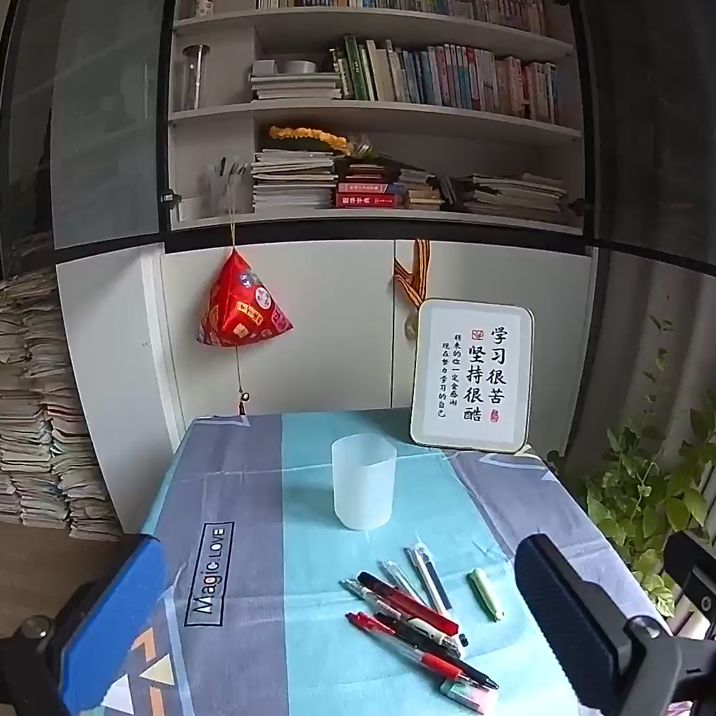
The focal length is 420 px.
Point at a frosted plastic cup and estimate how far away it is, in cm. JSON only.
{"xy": [365, 481], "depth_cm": 46.0}
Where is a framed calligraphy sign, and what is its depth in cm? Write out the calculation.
Location: (474, 376)
Endpoints: (467, 449), (478, 302)
Apparent size = sqrt((478 - 467)^2 + (449 - 302)^2) = 147 px
Actual size: about 23.9 cm
Distance = focal length * actual size / apparent size = 420 * 23.9 / 147 = 68.3 cm
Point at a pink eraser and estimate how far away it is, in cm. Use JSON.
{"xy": [470, 696], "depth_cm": 27.8}
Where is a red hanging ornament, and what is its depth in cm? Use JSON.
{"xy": [242, 307], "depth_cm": 75.5}
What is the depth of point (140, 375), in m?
0.87
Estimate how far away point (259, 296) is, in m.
0.79
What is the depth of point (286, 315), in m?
0.90
